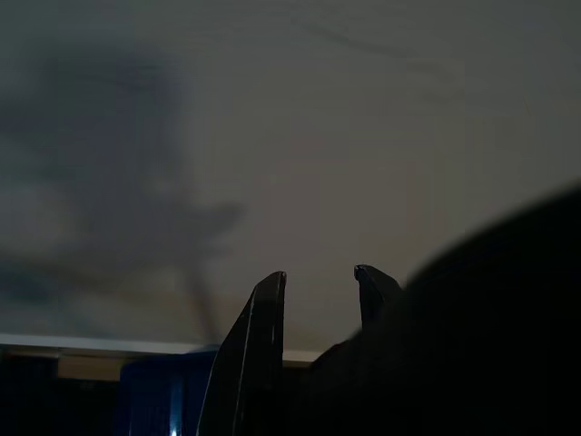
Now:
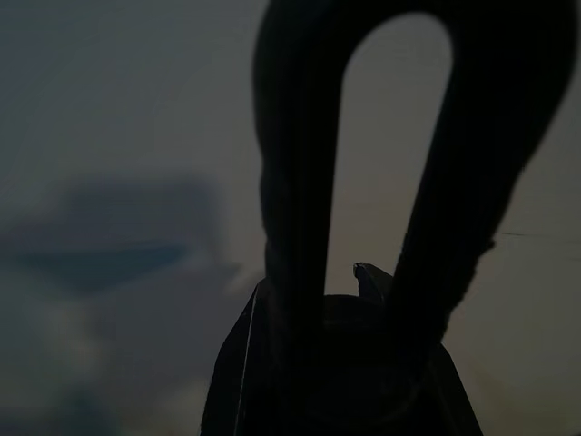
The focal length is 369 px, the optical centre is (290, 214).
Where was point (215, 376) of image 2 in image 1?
on the gripper
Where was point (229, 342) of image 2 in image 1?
on the gripper
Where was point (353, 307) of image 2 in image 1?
on the gripper
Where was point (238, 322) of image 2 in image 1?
on the gripper
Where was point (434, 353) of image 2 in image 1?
on the gripper
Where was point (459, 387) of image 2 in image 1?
on the gripper
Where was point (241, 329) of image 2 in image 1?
on the gripper
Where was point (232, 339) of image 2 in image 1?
on the gripper
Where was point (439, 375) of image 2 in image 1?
on the gripper
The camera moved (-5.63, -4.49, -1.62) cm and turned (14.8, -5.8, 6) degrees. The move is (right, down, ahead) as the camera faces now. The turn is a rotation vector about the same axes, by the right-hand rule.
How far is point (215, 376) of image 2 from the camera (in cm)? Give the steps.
Same point in image 1: it moves with the camera, so can't triangulate
Depth ≈ 6.8 cm
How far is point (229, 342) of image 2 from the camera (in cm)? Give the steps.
Same point in image 1: it moves with the camera, so can't triangulate
Depth ≈ 7.3 cm
